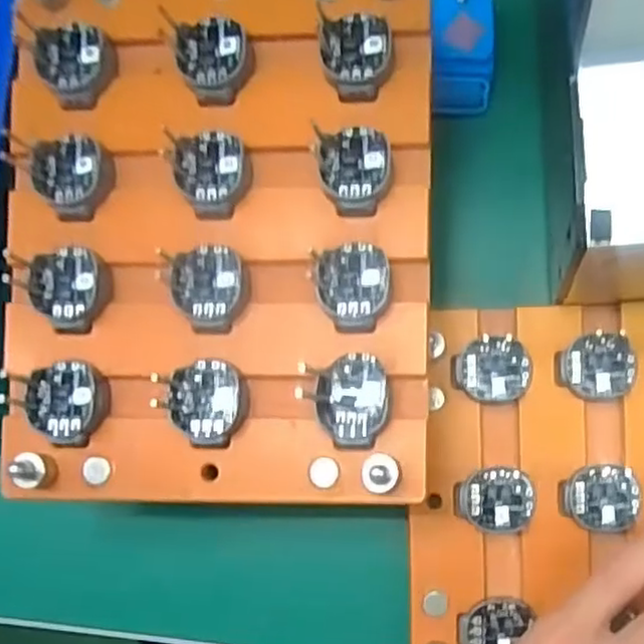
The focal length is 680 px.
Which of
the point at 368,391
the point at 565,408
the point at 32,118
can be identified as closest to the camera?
the point at 368,391

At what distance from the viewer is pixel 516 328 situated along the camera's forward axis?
260 millimetres

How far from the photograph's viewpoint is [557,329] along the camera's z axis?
25.5 centimetres

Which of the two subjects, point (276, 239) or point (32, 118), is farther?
point (32, 118)

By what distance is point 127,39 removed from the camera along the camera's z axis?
0.283m

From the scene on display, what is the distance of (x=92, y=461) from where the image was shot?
245 millimetres

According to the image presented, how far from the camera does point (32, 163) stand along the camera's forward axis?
0.269 m

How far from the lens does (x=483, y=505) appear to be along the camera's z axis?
242mm

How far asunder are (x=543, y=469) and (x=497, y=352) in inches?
1.89

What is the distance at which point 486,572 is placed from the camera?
0.791ft

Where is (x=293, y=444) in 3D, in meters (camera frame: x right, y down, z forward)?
(-0.009, 0.042, 0.232)

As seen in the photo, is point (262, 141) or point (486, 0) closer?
point (262, 141)

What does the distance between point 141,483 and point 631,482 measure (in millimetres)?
177

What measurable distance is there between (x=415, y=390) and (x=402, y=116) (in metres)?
0.093

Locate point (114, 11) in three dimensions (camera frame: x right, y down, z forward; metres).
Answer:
(-0.069, -0.104, 0.283)

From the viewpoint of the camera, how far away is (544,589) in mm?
233

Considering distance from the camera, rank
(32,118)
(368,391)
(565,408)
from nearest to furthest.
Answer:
(368,391) < (565,408) < (32,118)

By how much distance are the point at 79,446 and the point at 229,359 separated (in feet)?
0.197

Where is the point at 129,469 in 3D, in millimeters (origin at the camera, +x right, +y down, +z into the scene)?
(-66, 53, 245)

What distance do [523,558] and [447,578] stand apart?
3.0 cm

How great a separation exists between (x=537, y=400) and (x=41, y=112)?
20.4 cm

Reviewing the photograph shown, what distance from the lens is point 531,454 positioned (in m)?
0.247
